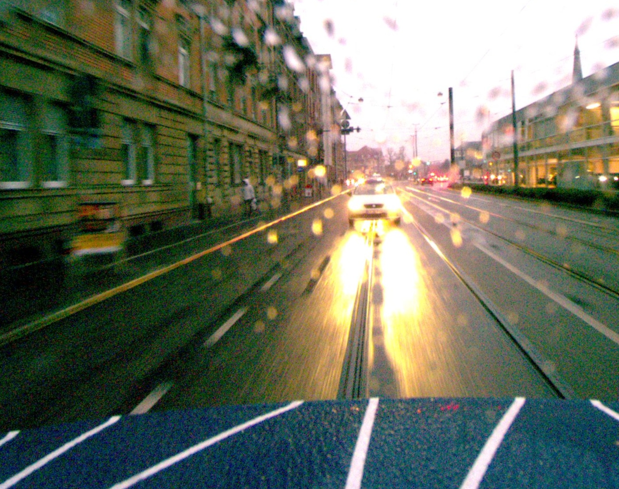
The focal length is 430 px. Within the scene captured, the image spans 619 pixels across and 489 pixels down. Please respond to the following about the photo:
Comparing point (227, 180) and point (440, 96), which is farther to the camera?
point (440, 96)

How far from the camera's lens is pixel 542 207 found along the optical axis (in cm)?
1813

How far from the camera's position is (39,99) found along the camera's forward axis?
9575 millimetres

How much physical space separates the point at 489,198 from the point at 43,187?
2358 cm

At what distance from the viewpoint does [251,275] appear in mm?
8257

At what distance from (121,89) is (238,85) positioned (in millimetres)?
10360

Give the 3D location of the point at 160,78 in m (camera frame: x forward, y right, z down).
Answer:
(14.37, -4.74, -5.43)

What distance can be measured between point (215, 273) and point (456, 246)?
16.9 feet

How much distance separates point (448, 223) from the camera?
14300mm

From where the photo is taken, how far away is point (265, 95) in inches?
1069

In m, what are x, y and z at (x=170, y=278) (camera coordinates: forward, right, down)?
(8.82, -2.52, 0.59)

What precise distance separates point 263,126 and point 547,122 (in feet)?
69.2

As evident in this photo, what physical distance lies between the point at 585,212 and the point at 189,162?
15153 millimetres

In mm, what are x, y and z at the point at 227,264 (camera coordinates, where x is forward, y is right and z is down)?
(9509, -1597, 380)

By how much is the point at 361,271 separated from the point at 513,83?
35.1 metres

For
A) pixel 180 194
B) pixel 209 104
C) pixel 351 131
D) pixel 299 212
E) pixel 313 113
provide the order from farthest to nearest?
pixel 313 113
pixel 351 131
pixel 299 212
pixel 209 104
pixel 180 194

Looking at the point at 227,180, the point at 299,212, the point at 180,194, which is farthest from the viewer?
the point at 299,212

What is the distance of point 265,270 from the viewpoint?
872cm

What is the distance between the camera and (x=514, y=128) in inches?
1390

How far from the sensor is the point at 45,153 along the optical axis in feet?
34.6

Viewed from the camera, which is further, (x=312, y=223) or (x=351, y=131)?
(x=351, y=131)

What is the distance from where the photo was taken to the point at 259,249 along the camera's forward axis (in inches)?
446

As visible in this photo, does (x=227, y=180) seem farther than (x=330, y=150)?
No
